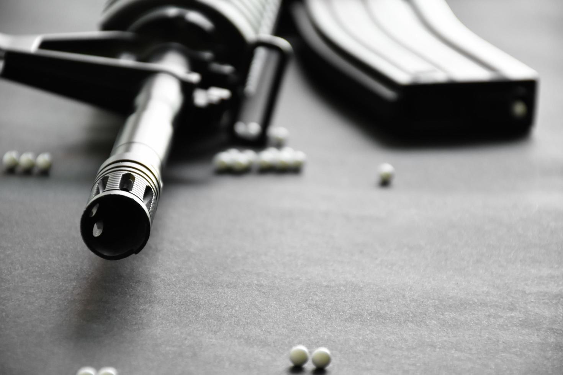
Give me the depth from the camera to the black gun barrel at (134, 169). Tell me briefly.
Approximately 33.4 centimetres.
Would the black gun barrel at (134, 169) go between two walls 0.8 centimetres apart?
nope
